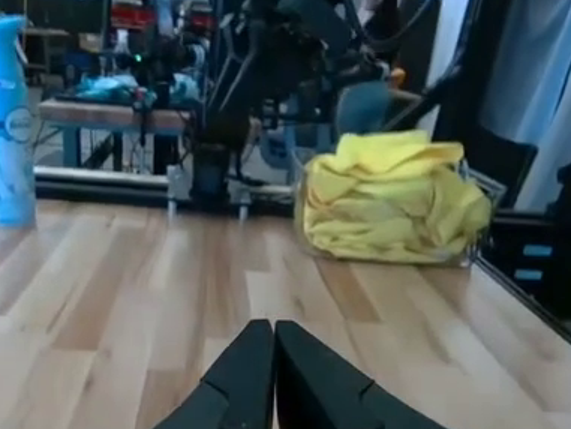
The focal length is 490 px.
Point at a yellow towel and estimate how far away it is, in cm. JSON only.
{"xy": [394, 210], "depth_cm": 59.2}
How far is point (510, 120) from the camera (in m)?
2.641
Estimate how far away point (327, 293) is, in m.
0.534
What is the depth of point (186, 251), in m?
0.604
